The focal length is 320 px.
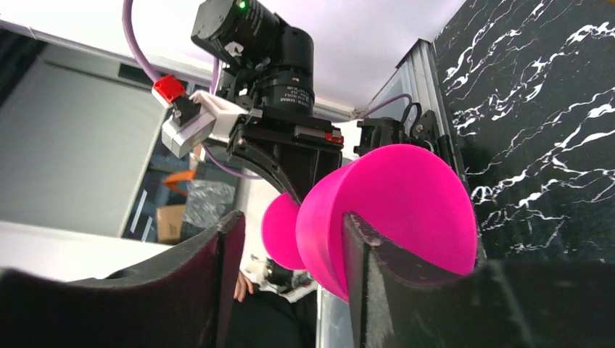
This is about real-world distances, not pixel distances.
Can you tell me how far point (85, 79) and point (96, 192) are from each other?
1192 mm

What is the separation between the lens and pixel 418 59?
70.0 cm

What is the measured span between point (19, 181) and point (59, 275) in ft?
2.983

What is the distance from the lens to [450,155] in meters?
0.536

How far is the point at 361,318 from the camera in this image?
0.275 feet

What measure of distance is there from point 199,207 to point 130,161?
0.934 metres

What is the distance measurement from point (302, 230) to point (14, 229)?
272.5 cm

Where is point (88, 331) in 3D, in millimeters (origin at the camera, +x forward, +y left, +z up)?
(43, 31, -21)

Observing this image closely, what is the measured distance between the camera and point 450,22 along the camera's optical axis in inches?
24.34

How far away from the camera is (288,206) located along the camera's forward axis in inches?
11.55

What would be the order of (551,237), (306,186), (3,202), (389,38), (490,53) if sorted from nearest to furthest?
(306,186), (551,237), (490,53), (389,38), (3,202)

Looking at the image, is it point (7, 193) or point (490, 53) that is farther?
point (7, 193)

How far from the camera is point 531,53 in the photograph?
42.6 cm

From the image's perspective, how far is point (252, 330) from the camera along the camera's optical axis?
983 millimetres

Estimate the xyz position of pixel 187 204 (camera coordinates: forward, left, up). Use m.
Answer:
(2.296, 0.882, -0.202)

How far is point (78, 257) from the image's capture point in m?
2.081

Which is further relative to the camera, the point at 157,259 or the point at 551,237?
the point at 551,237

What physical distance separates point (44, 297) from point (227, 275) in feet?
0.236

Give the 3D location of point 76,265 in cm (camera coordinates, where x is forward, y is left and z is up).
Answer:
(205.6, 153.1, -58.6)

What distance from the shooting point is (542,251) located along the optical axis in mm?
358

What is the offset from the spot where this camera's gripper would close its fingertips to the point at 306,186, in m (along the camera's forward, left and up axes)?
(0.144, -0.006, 0.009)

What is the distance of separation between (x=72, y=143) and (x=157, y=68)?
96.23 inches

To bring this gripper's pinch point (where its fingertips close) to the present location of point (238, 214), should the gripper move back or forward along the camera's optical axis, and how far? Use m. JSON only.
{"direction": "back", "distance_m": 0.019}

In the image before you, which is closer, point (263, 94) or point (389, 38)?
point (263, 94)

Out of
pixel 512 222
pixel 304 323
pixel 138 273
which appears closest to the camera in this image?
pixel 138 273

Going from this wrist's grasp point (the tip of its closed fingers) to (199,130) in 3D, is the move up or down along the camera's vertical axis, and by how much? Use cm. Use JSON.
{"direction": "up", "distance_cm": 5.7}

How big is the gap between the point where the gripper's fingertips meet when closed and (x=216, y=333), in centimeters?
6.7
